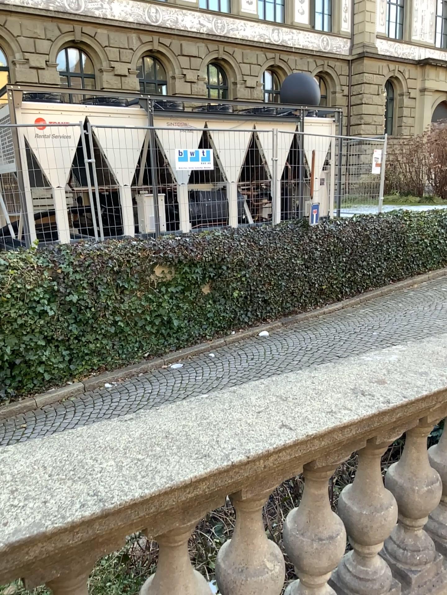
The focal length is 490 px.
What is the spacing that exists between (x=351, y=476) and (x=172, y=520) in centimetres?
73

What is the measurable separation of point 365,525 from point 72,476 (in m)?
1.09

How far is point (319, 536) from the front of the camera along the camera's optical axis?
1.51 meters

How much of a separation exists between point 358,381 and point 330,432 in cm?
29

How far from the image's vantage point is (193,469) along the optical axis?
3.33ft

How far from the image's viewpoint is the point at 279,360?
173 centimetres

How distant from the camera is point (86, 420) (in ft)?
3.94

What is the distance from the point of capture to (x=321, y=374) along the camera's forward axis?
5.06 ft

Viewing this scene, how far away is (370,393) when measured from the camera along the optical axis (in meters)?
1.40

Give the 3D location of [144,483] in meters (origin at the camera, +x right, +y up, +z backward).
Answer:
(-0.15, -0.37, -0.96)

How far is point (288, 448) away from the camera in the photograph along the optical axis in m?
1.17

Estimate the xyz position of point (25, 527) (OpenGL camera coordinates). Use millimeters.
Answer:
(-334, -402, -837)

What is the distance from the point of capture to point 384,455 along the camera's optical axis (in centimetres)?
177

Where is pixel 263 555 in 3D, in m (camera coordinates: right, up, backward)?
(0.11, -0.73, -1.37)

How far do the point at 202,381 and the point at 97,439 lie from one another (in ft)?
1.55

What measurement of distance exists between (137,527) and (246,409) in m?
0.38

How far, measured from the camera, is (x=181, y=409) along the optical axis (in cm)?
126
